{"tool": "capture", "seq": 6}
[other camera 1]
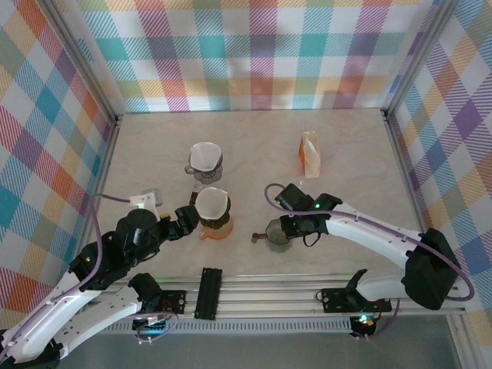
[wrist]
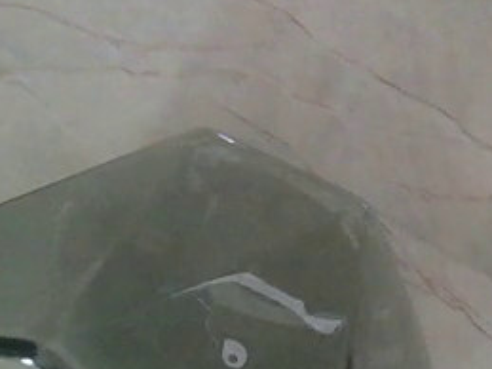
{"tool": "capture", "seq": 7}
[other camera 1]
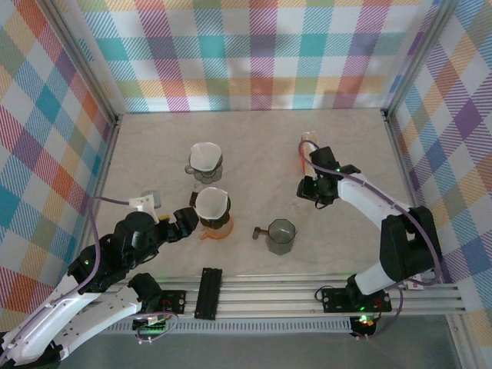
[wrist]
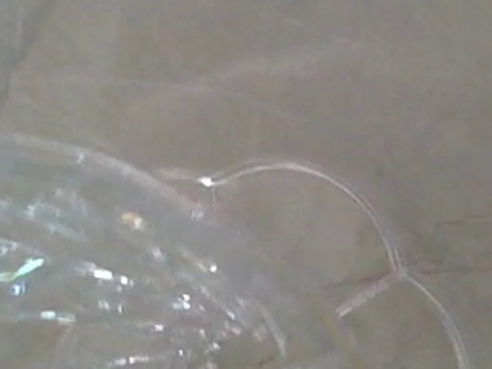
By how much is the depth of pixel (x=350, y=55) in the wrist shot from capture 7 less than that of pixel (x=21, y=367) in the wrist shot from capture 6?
0.028 m

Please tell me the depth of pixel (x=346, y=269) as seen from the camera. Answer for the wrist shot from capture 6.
0.164 m

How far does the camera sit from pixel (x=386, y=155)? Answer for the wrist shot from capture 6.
0.161 m

